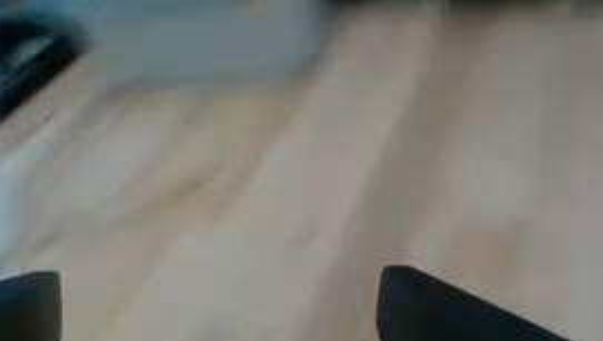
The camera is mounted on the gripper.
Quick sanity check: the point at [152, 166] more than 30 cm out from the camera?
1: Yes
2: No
1
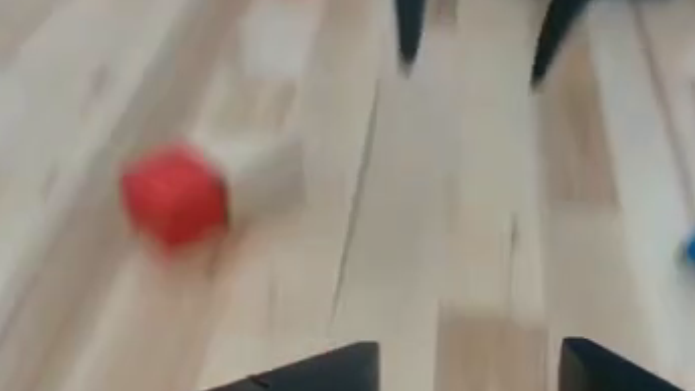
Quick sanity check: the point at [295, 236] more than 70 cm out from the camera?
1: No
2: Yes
1
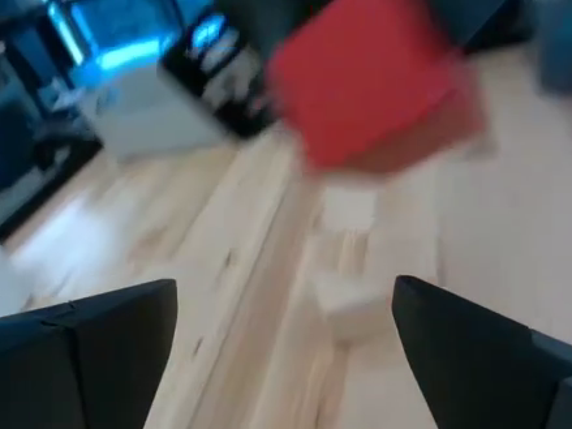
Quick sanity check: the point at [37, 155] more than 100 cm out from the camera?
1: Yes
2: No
2
